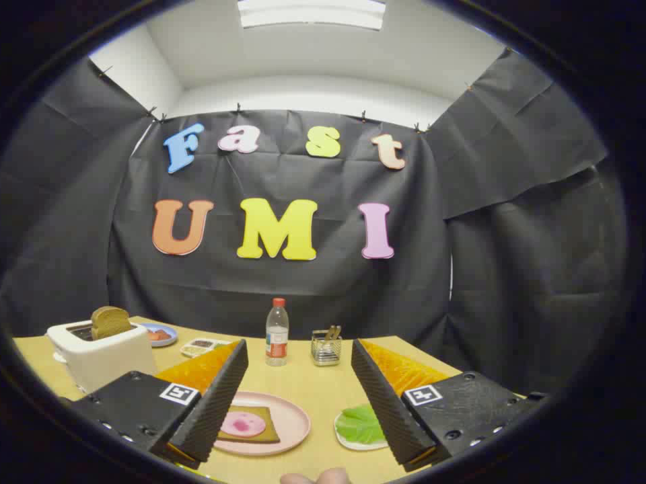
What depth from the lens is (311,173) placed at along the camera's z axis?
1.05 m

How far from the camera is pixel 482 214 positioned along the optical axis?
0.80m

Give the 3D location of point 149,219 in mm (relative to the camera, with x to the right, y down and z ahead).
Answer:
(-859, -135, 819)

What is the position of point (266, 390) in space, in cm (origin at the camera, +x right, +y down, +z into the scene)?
(-11.9, 38.1, 36.0)

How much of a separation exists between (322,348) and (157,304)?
0.79 metres

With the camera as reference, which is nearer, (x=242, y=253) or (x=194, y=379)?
(x=194, y=379)

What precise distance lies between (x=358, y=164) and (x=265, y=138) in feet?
1.77

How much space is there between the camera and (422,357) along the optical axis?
523 millimetres

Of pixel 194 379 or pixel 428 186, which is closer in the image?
pixel 194 379

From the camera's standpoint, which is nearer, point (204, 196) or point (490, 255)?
point (490, 255)

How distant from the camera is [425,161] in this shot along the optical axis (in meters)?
1.11

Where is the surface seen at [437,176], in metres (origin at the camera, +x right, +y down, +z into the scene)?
(0.676, -0.441, 1.094)

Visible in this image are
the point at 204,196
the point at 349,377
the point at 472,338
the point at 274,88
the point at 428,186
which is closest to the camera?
the point at 349,377

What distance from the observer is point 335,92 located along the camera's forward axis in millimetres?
1254

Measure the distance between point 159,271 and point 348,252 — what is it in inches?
35.61

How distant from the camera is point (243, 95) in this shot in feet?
3.75

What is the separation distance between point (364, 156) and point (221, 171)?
0.77m

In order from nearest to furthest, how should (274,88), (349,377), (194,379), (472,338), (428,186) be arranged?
1. (194,379)
2. (349,377)
3. (472,338)
4. (428,186)
5. (274,88)

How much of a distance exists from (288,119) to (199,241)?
0.94 metres

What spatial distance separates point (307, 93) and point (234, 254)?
137.4 centimetres

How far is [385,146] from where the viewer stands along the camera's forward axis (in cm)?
112.6

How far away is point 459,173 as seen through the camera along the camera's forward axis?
92.8 centimetres

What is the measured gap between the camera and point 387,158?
43.65 inches
